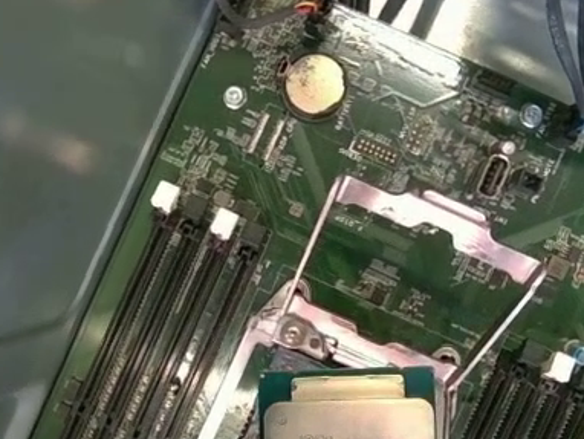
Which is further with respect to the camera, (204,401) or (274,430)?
(204,401)

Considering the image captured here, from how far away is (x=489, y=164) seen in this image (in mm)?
190

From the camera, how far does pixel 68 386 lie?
20.9 centimetres

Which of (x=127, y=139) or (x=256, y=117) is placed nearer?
(x=127, y=139)

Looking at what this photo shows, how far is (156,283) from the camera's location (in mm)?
208

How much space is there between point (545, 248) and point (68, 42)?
158 mm

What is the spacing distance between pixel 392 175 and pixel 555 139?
57 millimetres

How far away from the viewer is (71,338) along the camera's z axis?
20.9 centimetres

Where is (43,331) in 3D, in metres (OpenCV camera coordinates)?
(-0.076, 0.034, 0.188)

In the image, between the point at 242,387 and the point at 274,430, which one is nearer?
the point at 274,430

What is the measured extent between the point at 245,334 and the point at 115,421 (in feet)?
0.173

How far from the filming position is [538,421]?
0.196 metres

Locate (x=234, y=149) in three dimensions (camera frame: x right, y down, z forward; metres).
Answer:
(-0.019, -0.024, 0.209)

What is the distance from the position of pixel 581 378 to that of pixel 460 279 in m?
0.048

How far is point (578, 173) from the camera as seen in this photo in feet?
0.663

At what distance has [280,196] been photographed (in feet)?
0.681

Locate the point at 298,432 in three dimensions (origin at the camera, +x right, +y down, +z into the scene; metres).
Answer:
(0.002, 0.053, 0.151)

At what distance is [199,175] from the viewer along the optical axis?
209 mm

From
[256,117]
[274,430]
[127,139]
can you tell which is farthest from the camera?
[256,117]

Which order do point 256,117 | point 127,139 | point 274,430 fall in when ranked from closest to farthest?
point 274,430 → point 127,139 → point 256,117

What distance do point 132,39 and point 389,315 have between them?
11.7 centimetres

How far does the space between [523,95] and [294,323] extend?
0.109 metres

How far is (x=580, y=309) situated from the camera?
201 millimetres
